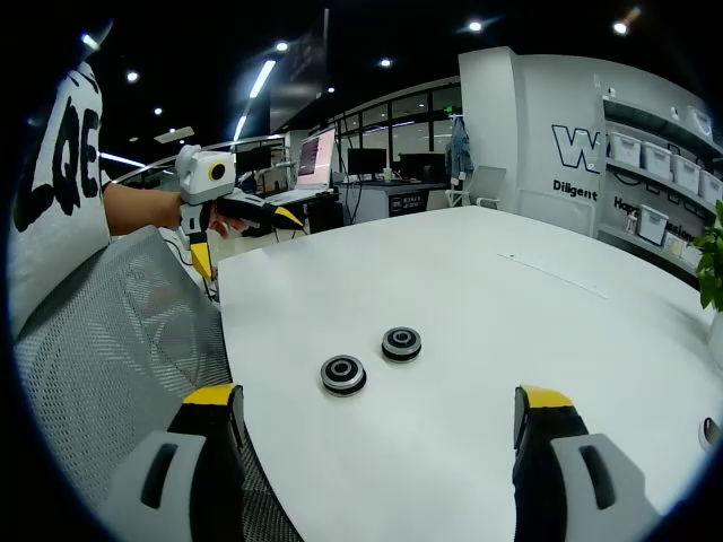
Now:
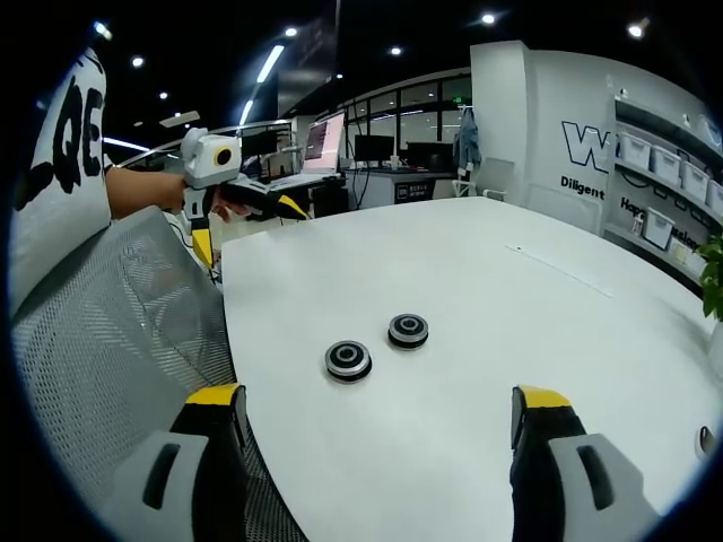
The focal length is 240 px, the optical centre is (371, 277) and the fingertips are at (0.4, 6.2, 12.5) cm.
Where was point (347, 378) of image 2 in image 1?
[343, 391]
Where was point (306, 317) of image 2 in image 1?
[302, 333]
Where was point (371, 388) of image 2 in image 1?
[366, 400]
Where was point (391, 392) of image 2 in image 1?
[387, 403]
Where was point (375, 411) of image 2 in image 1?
[372, 421]
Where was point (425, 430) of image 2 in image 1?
[420, 439]
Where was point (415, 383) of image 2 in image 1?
[409, 394]
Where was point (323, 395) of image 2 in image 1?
[320, 408]
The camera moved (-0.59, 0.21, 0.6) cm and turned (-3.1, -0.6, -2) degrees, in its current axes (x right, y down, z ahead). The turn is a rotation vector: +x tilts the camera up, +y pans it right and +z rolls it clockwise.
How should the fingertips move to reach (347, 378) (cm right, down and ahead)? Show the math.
In image 1: (343, 391)
Lens distortion: small
With the camera's turn undone = (343, 391) rotated by (3.1, 0.6, 2) degrees = (343, 374)
Parallax in x = 343 − 347 = -4 px, too small to triangulate
Depth by eye ≈ 20.2 cm
Right of the camera ≈ -2.2 cm
Down from the camera ≈ 9.1 cm
Offset = (right, down, depth) − fingertips = (-2.2, 9.1, 20.2) − (0.4, 6.2, 12.5) = (-2.6, 2.9, 7.7) cm
Would closing now pinch that exact spot? no
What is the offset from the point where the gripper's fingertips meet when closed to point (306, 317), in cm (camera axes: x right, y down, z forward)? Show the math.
In image 1: (302, 333)
Lens distortion: small
With the camera's turn undone = (302, 333) rotated by (3.1, 0.6, 2) degrees = (304, 317)
Parallax in x = 304 − 306 = -2 px, too small to triangulate
Depth by eye ≈ 29.5 cm
Right of the camera ≈ -8.3 cm
Down from the camera ≈ 5.1 cm
Offset = (right, down, depth) − fingertips = (-8.3, 5.1, 29.5) − (0.4, 6.2, 12.5) = (-8.7, -1.1, 17.0) cm
Would closing now pinch that exact spot? no
